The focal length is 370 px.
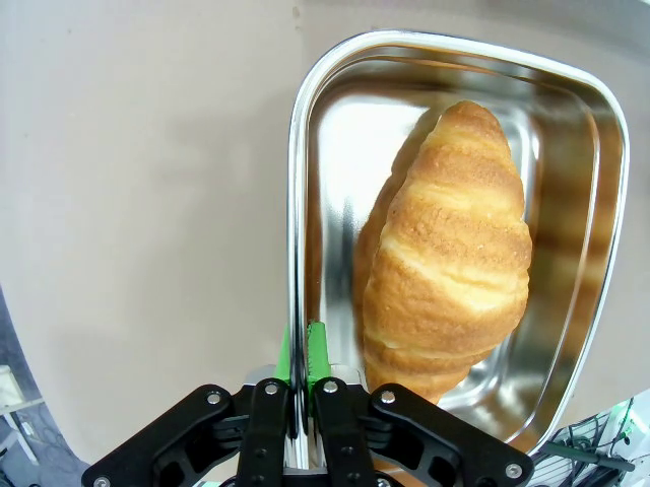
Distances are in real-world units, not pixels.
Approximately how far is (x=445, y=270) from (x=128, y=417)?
33.7 cm

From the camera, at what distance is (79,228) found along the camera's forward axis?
0.26m

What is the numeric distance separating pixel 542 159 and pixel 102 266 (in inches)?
13.59

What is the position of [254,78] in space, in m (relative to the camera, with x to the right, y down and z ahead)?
(-0.050, -0.120, 0.238)

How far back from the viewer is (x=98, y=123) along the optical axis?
23.9 centimetres

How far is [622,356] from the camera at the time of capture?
32.5 cm

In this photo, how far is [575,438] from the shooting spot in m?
0.55

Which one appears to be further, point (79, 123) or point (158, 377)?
point (158, 377)

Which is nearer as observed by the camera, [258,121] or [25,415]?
[258,121]

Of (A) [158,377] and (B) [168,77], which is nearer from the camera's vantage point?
(B) [168,77]

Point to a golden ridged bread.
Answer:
(447, 255)

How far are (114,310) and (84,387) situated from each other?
0.357 feet

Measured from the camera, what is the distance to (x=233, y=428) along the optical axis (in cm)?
10.0

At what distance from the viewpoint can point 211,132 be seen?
0.811 ft

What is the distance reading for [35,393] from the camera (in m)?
1.31

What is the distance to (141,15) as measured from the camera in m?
0.22

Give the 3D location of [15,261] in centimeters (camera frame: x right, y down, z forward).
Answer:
(-29.3, 1.2, 26.3)

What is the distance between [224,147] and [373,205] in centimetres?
11.3
